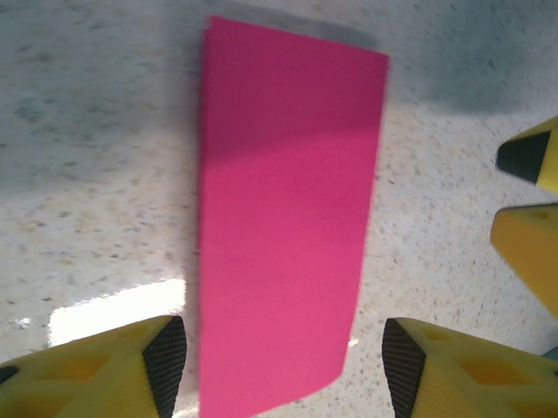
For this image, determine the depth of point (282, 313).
Approx. 17.9 centimetres.
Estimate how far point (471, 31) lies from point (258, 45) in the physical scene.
Approx. 14.9 centimetres.
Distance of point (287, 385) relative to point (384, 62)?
Approx. 18.1 centimetres.
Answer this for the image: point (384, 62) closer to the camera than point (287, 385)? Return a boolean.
True
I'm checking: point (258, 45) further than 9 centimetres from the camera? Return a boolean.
True
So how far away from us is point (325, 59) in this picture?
Approx. 15.1 centimetres.
